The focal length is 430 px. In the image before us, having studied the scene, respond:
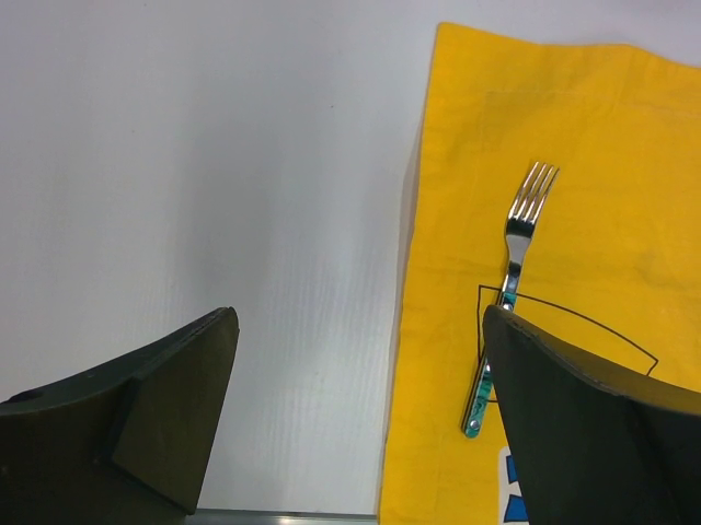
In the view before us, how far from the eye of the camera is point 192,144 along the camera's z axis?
298 mm

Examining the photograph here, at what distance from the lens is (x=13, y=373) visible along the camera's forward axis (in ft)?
0.942

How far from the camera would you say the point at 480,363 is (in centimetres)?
32.8

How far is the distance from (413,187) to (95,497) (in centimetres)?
27.8

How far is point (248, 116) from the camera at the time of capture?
302 mm

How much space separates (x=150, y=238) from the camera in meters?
0.296

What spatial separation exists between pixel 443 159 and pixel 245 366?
210 millimetres

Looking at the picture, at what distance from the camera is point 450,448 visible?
327mm

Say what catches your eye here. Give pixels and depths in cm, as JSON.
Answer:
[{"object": "fork", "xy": [506, 284], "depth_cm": 32.6}]

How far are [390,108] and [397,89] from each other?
1.6 centimetres

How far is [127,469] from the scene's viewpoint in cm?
8.2

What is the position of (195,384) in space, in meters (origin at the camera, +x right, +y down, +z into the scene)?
(-0.043, 0.032, 0.114)

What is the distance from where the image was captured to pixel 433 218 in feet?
1.046

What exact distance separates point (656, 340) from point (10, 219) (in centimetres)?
49.4

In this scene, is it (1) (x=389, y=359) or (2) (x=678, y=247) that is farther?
(2) (x=678, y=247)

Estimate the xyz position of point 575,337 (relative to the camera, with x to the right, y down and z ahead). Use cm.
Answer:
(17.6, 5.9, 34.0)

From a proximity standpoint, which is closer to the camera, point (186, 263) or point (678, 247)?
point (186, 263)
